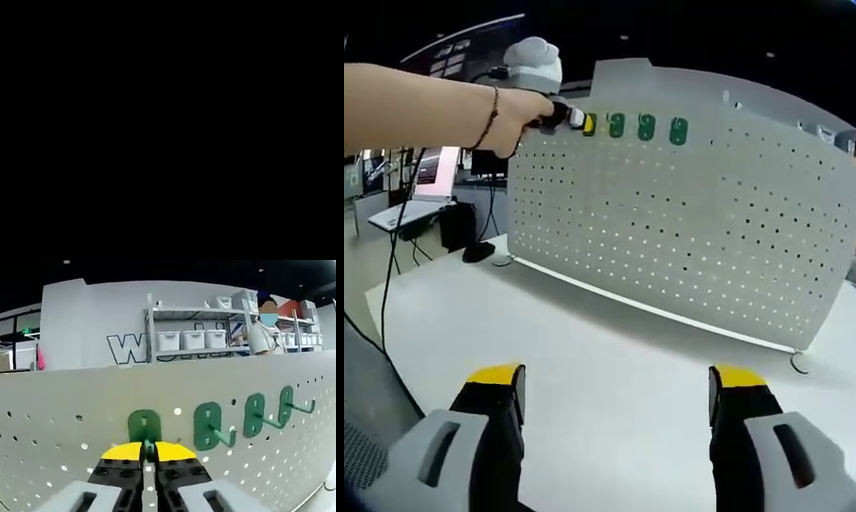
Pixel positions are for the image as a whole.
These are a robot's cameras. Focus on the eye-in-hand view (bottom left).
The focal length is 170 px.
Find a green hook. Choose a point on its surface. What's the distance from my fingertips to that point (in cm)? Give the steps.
Where the fingertips would meet: at (142, 427), depth ≈ 12.4 cm
Green hook: at (145, 426), depth ≈ 12.3 cm
Forward = object depth - fingertip depth = 12.3 - 12.4 = -0.1 cm
Right of the fingertips ≈ 0.2 cm
Down from the fingertips ≈ -0.1 cm
Total distance = √(forward² + right² + down²) = √((-0.1)² + 0.2² + (-0.1)²) = 0.2 cm
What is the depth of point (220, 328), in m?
2.93
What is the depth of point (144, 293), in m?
2.69
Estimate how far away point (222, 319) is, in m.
2.80
